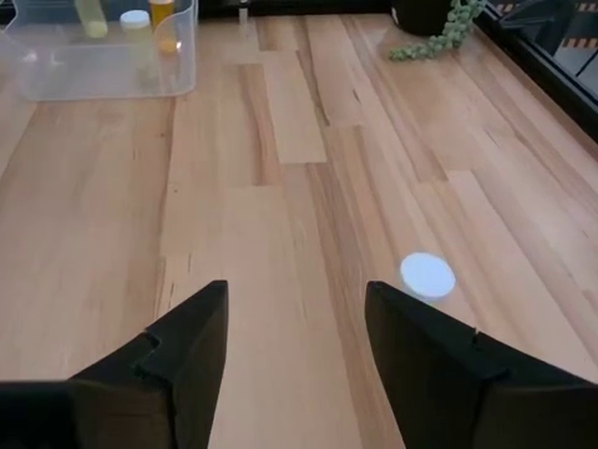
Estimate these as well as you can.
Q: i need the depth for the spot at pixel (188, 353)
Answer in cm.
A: 6.6 centimetres.
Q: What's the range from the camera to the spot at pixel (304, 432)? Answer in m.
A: Looks like 0.207 metres.
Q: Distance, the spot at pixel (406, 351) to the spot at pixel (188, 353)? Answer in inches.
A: Looks like 1.8 inches.
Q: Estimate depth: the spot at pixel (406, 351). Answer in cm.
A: Roughly 8.5 centimetres.
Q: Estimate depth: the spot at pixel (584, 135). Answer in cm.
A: Maybe 40.0 centimetres.
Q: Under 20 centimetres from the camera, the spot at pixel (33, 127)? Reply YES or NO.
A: NO.
